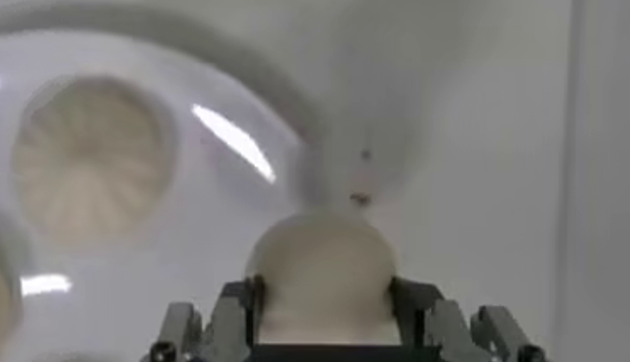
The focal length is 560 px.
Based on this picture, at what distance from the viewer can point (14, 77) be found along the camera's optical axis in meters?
0.308

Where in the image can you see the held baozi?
[318,276]

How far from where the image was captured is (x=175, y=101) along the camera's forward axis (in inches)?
13.34

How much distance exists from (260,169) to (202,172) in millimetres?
37

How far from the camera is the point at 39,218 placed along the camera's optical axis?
0.330 meters

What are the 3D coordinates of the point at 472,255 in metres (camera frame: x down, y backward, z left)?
(0.055, -0.418, -0.117)

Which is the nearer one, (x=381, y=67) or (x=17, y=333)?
(x=17, y=333)

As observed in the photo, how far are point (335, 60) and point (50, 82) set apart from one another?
0.604 ft

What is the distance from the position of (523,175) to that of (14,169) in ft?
1.161

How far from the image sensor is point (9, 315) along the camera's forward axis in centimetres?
32.6

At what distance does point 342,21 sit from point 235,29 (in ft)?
0.250

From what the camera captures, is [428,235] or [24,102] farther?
[428,235]

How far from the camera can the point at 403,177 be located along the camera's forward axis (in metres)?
0.403

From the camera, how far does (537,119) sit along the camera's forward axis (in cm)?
43.1

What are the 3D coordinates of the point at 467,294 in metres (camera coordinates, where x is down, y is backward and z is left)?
(0.084, -0.417, -0.113)

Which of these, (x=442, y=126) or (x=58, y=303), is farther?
(x=442, y=126)

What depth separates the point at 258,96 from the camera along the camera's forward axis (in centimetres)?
37.2

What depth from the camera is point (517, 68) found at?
42.6 cm
